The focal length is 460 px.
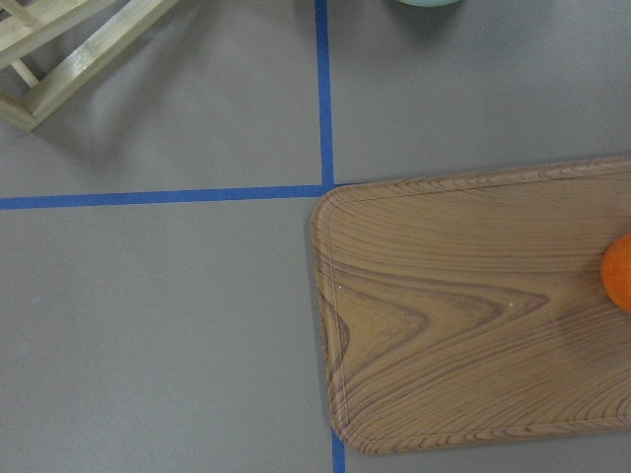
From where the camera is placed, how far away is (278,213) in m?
0.389

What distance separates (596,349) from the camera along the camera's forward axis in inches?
14.39

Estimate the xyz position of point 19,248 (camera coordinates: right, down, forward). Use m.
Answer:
(-0.256, 0.008, 0.395)

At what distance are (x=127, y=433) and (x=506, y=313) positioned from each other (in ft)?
1.076

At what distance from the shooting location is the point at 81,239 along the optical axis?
0.394 meters

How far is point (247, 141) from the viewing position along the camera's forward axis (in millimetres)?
393

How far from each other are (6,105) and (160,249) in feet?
0.521

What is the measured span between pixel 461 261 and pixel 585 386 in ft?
0.456

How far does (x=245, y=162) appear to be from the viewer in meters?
0.392

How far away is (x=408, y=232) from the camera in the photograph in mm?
373

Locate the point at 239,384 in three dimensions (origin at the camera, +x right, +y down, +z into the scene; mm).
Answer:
(-64, 122, 383)

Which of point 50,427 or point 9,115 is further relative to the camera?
point 50,427

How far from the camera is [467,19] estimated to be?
0.390 m

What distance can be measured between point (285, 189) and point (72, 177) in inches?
7.29

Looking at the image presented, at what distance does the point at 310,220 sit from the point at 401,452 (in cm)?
20.6

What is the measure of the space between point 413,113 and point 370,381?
8.88 inches

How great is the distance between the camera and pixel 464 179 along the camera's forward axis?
0.373m

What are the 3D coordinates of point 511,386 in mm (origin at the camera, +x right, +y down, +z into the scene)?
(156, 118, 366)

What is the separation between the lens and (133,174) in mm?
395

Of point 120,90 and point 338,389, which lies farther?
point 120,90

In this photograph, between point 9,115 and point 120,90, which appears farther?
point 120,90
